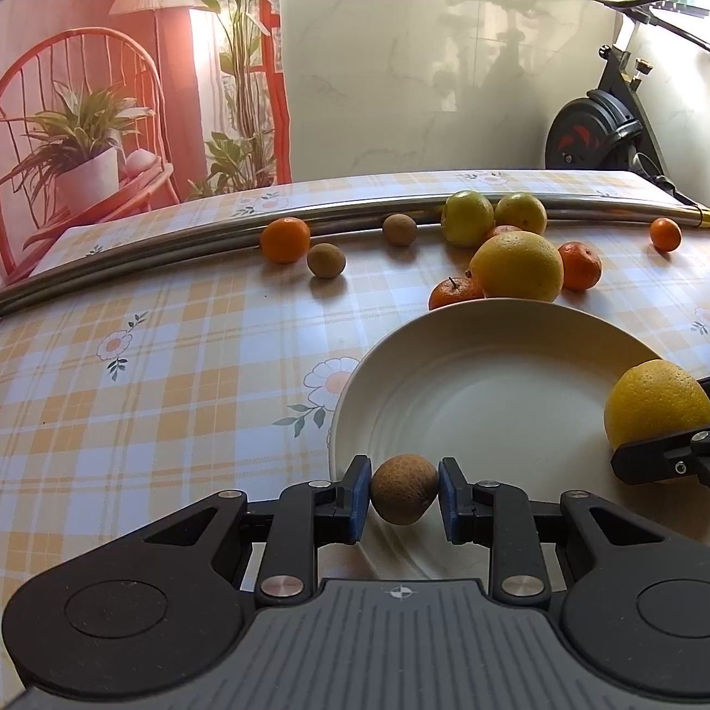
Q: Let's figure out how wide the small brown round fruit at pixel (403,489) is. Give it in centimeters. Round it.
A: Around 2cm
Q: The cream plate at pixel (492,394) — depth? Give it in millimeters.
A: Around 218mm
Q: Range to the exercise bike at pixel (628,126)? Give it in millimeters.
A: Around 896mm
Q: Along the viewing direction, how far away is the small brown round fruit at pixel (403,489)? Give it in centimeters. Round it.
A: Around 14cm
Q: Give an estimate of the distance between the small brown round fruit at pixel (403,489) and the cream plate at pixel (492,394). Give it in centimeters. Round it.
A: Around 10cm
